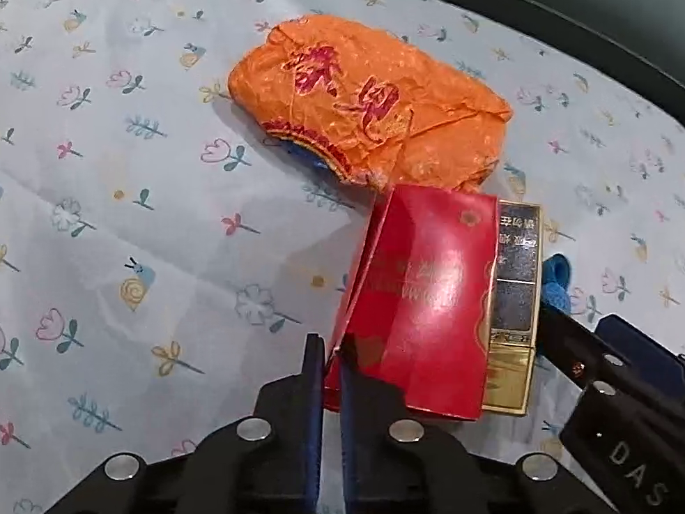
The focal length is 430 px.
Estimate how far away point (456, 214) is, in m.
0.161
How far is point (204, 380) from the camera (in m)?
0.153
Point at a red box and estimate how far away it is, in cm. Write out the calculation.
Pixel: (417, 305)
Edges: (344, 295), (490, 306)
Span in the image = sqrt((490 - 344)**2 + (306 - 295)**2) = 146 px
True span ~ 5.2 cm
Depth = focal length * true span / span in the image = 430 * 5.2 / 146 = 15.3 cm
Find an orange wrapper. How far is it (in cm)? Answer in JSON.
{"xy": [370, 103], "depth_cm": 18.9}
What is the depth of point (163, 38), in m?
0.225
